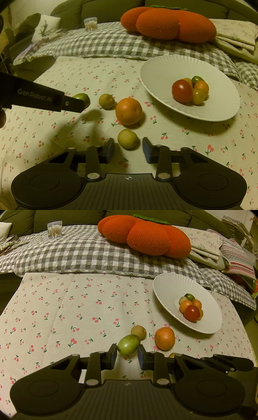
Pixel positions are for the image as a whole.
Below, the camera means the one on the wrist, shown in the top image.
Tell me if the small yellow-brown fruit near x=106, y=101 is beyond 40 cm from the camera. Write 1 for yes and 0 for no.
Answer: 0
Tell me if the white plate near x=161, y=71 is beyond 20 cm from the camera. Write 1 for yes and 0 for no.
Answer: 1
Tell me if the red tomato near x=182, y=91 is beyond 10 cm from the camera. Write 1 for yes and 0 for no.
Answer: 1
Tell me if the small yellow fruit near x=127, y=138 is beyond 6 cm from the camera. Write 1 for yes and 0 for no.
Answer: 1
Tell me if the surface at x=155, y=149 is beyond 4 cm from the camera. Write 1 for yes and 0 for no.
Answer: 1
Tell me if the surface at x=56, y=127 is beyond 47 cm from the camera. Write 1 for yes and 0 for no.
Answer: 0
